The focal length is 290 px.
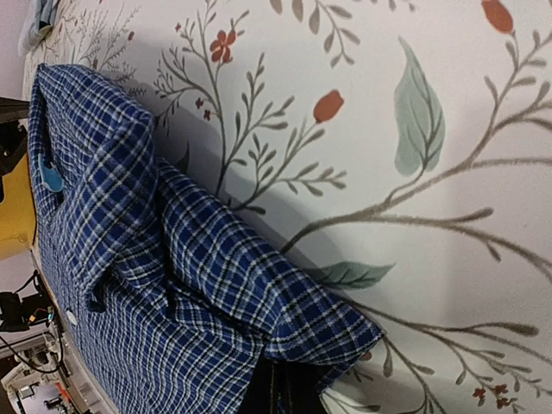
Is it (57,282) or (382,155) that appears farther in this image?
(57,282)

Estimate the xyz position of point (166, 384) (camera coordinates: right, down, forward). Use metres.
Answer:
(-0.057, 0.091, 0.124)

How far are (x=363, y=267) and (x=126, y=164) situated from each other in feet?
0.252

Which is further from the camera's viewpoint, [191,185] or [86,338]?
[86,338]

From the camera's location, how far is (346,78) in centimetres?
7.0

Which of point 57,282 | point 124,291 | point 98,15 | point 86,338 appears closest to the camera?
point 124,291

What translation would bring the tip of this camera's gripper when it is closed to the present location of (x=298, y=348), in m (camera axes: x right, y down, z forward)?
(0.004, -0.014, -0.021)

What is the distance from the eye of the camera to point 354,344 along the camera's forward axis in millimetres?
73

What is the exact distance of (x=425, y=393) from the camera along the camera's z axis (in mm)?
68

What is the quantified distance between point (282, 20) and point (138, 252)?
90 mm

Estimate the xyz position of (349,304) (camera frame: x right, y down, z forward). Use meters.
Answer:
(0.021, 0.029, 0.079)

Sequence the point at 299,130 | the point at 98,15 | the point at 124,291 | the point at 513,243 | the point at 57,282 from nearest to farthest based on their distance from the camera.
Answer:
the point at 513,243 → the point at 299,130 → the point at 124,291 → the point at 98,15 → the point at 57,282

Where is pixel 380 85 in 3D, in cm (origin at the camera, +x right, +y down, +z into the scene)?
(2.5, -2.9, 6.5)

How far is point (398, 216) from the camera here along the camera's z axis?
68 millimetres

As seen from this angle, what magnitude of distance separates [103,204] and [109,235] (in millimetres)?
11

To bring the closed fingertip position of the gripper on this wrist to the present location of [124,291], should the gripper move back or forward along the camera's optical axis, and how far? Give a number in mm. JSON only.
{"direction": "forward", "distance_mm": 27}

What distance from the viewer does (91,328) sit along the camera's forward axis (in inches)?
7.14

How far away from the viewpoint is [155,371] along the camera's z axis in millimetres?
126

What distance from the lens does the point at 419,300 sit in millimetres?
67

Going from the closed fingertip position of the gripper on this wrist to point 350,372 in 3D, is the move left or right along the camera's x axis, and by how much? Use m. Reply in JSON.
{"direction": "right", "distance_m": 0.022}

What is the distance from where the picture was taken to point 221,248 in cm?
8.8

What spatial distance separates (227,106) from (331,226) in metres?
0.053

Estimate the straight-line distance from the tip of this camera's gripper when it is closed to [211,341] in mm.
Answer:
26

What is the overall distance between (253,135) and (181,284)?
0.059 meters

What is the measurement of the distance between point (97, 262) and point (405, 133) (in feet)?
0.358

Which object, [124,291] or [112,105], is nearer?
[112,105]

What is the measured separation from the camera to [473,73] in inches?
2.02
